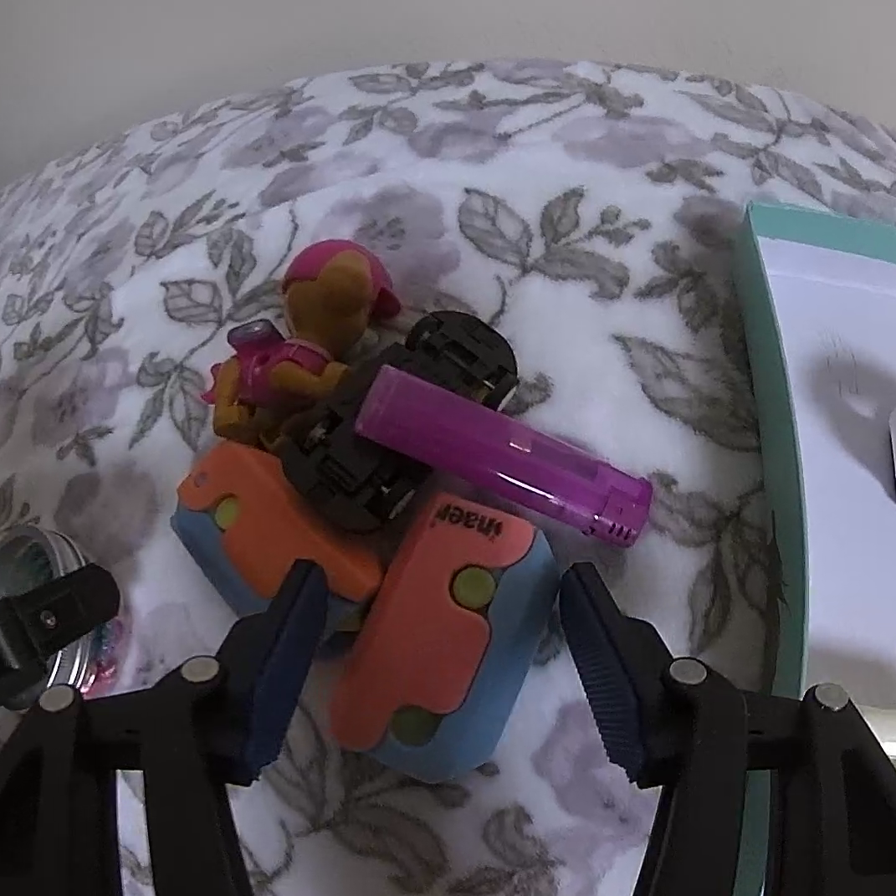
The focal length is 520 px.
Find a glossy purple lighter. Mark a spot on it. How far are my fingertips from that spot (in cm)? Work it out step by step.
Where the fingertips would meet: at (442, 577), depth ≈ 12.9 cm
Glossy purple lighter: at (412, 417), depth ≈ 12.6 cm
Ahead = object depth - fingertip depth = 12.6 - 12.9 = -0.3 cm
Right of the fingertips ≈ -0.7 cm
Down from the fingertips ≈ -4.1 cm
Straight-line distance = sqrt(ahead^2 + right^2 + down^2) = sqrt((-0.3)^2 + (-0.7)^2 + (-4.1)^2) = 4.2 cm
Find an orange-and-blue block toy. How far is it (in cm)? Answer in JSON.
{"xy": [444, 647], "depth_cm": 11.3}
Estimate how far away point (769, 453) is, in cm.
12.4
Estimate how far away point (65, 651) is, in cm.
11.4
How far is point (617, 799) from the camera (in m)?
0.10
